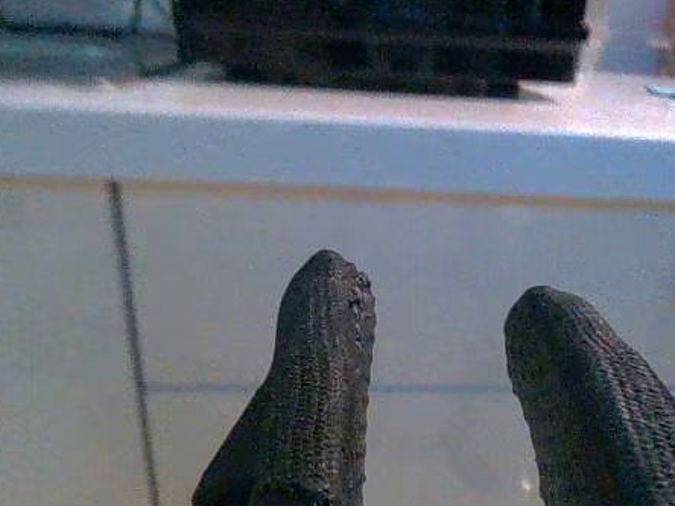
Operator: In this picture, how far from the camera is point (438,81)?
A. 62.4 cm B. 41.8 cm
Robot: B.
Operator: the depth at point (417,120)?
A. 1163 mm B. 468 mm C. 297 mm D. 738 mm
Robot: C.
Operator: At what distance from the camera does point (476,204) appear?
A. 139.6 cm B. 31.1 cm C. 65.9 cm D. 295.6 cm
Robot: B.
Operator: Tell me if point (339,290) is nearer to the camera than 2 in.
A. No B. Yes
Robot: A.
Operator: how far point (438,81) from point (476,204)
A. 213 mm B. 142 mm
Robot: B.
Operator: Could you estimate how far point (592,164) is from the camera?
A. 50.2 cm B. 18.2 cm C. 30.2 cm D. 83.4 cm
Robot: C.
